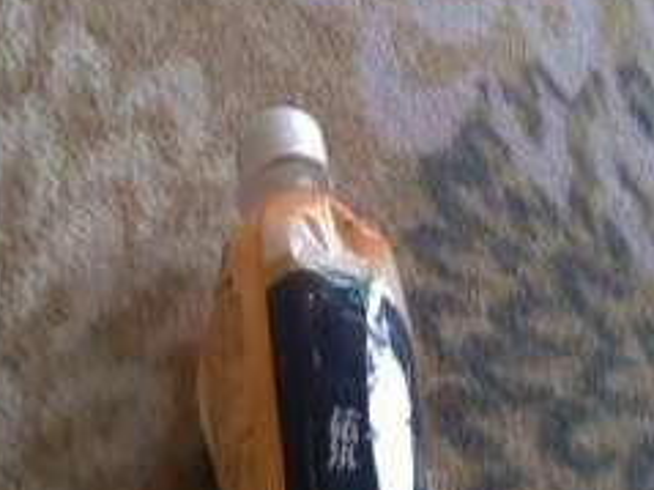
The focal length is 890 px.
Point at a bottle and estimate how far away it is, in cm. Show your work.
Pixel: (305, 354)
Edge pixels: (204, 428), (416, 407)
Size in the image = sqrt((416 - 204)^2 + (428 - 407)^2) = 213 px
Real size ≈ 5.5 cm
Distance = focal length * real size / size in the image = 890 * 5.5 / 213 = 23.0 cm
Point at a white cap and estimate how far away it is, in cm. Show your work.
Pixel: (275, 135)
Edge pixels: (238, 155), (320, 133)
Size in the image = sqrt((320 - 238)^2 + (155 - 133)^2) = 85 px
Real size ≈ 2.6 cm
Distance = focal length * real size / size in the image = 890 * 2.6 / 85 = 27.2 cm
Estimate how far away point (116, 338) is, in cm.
27.2
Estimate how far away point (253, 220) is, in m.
0.244
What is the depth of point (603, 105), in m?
0.414
